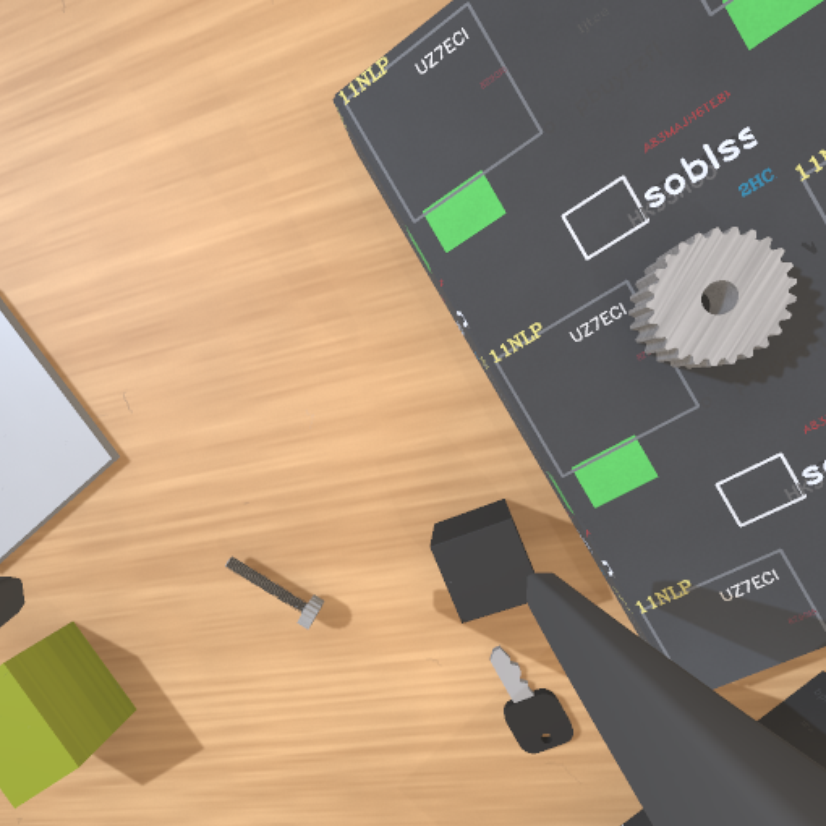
Need the left-right offset of the key wrt the fingertips. Answer in mm.
79 to the right
Need the left-right offset of the book wrt the fingertips. Answer in mm.
70 to the right
Need the left-right offset of the block at pixel (41, 713) wrt the fingertips. Answer in mm.
102 to the left
Need the left-right offset of the cube at pixel (481, 561) wrt the fingertips. Answer in mm.
55 to the right
Need the left-right offset of the surface at (243, 472) wrt the fingertips. Answer in mm.
29 to the left
Need the left-right offset of the gear wrt the fingertips. Answer in mm.
106 to the right
Aligning with the surface at (180, 133). Lateral correction? Vertical correction (mm)?
48 to the left, 132 up
